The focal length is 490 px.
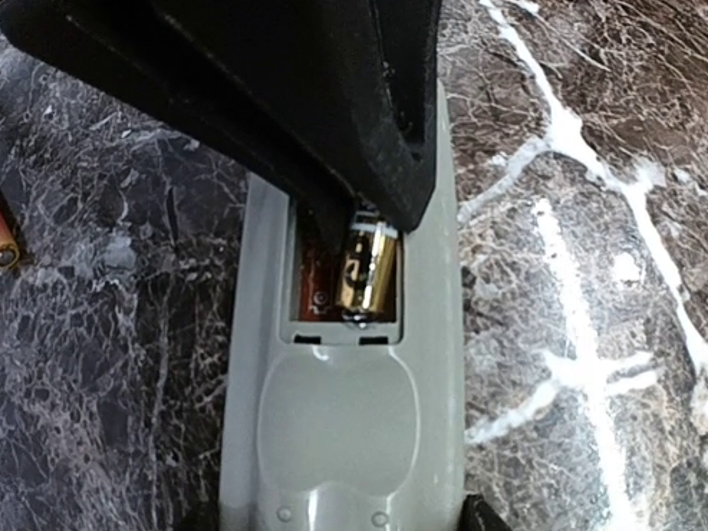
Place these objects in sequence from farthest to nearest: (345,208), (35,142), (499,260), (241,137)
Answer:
1. (35,142)
2. (499,260)
3. (345,208)
4. (241,137)

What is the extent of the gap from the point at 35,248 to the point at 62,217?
0.014 metres

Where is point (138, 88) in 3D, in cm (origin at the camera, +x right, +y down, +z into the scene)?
(-3.0, -2.5, 6.1)

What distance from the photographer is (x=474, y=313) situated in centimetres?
11.4

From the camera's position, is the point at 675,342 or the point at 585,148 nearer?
the point at 675,342

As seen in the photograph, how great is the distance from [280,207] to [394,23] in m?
0.045

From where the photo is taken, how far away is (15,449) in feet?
0.362

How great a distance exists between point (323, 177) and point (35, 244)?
0.346ft

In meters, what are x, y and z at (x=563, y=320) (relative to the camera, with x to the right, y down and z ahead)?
(0.051, 0.013, 0.111)

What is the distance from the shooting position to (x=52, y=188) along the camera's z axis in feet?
0.464

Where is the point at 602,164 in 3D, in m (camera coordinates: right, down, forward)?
(0.070, -0.028, 0.125)

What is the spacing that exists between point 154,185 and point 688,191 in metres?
0.158

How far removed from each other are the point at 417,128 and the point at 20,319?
0.126 meters

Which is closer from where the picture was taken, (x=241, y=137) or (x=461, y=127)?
(x=241, y=137)

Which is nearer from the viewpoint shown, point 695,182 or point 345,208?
point 345,208

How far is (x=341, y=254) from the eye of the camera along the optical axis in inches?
3.86

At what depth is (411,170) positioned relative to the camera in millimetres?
86

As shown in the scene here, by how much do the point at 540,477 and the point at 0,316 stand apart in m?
0.158

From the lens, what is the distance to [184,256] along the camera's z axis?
127mm

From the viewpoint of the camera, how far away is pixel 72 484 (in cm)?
10.6

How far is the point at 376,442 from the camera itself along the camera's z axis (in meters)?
0.085

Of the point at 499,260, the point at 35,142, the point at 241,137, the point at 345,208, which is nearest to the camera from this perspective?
the point at 241,137

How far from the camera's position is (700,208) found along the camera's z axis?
118 mm
